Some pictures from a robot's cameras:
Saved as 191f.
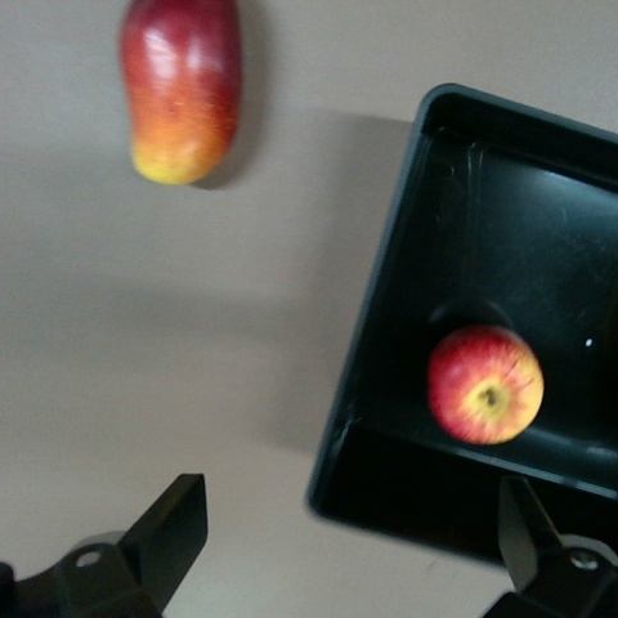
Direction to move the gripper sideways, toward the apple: right.
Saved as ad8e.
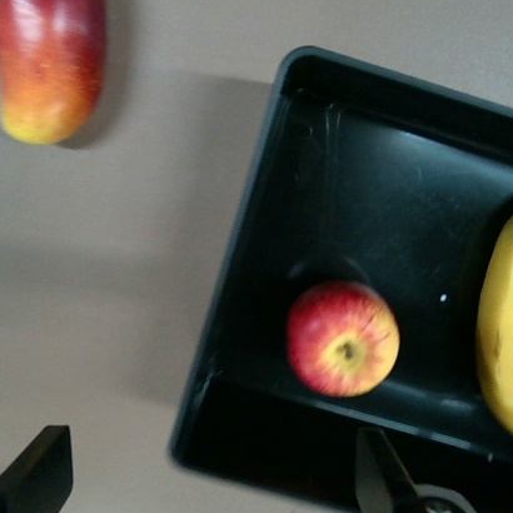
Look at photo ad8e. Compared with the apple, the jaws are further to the left in the image.
